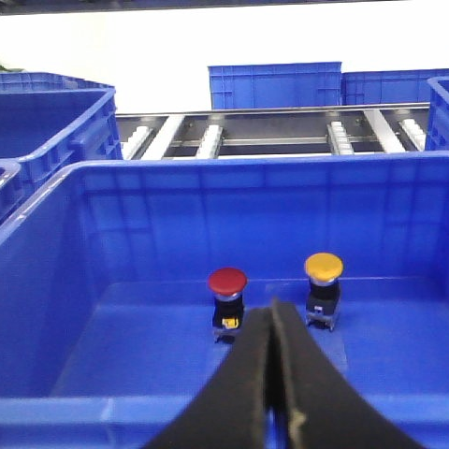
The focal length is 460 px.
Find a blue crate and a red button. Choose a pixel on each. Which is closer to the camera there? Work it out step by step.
Blue crate: pixel (272, 84), depth ~ 141.5 cm
Red button: pixel (226, 281), depth ~ 44.3 cm
Depths: 44.3 < 141.5
Answer: red button
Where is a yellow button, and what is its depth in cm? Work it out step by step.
Location: (323, 266)
Edge pixels: (305, 267), (342, 267)
Apparent span = 342 - 305 = 37 px
Physical span ~ 3.7 cm
Distance = focal length * physical span / apparent span = 460 * 3.7 / 37 = 46.0 cm
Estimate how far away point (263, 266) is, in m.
0.544
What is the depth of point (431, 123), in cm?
73.3
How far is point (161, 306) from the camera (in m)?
0.521
